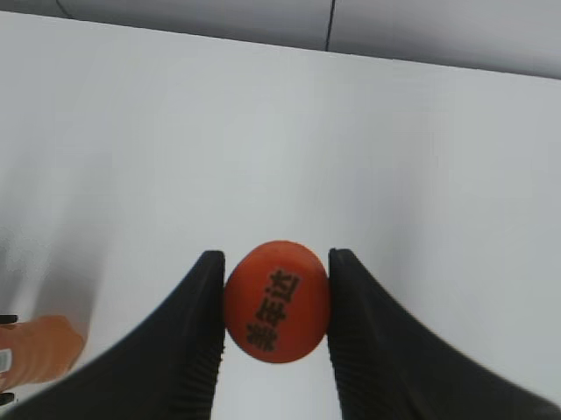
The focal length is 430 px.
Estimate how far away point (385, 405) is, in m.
0.06
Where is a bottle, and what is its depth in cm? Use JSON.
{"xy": [39, 350], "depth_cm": 38.3}
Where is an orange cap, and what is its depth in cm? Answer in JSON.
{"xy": [276, 303], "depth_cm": 10.9}
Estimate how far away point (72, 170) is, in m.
0.47
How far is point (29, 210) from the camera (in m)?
0.47
